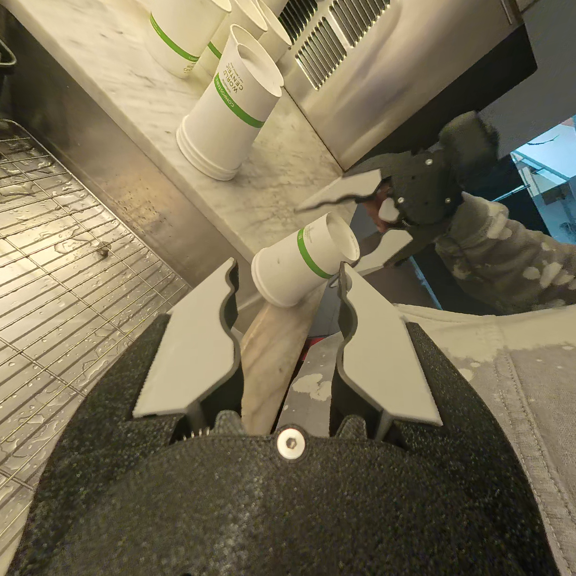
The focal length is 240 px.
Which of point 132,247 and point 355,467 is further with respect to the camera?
point 132,247

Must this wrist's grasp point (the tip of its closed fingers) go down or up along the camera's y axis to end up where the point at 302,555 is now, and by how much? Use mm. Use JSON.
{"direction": "down", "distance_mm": 57}

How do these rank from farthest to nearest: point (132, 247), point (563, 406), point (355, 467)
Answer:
point (132, 247), point (563, 406), point (355, 467)

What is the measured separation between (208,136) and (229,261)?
9.78 inches

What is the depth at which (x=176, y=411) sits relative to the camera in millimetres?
62

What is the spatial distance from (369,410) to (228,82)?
0.332 m

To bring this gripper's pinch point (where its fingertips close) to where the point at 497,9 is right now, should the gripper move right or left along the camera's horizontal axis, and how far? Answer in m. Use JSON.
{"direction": "right", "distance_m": 0.423}

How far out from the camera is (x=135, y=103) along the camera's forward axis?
293 millimetres

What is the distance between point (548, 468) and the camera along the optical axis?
0.134 meters

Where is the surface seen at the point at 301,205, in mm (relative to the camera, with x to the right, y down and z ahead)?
(17, -100, 295)

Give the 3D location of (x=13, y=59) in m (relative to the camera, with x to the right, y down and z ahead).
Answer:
(-0.277, -0.230, 0.243)

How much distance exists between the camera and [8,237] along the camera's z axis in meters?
0.300

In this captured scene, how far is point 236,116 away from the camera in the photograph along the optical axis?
27.8cm

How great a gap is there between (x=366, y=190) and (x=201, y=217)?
0.701 ft

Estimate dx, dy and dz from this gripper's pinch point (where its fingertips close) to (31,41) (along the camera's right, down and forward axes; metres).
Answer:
(-0.279, -0.254, 0.110)

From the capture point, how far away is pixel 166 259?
1.348 ft

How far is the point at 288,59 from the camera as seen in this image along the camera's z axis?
650mm

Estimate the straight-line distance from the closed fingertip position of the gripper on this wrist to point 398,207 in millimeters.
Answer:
177

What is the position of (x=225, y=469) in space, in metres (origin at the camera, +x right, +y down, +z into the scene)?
(-0.012, 0.036, 0.048)

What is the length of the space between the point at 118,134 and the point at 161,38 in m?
0.158

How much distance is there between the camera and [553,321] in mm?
207

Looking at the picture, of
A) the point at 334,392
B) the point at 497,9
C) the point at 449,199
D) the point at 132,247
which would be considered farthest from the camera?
the point at 497,9

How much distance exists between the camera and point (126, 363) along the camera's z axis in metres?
0.073

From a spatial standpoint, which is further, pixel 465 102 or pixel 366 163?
pixel 465 102

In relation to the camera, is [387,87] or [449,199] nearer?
[449,199]

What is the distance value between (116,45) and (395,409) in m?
0.488

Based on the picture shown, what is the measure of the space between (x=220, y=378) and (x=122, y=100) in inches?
14.44
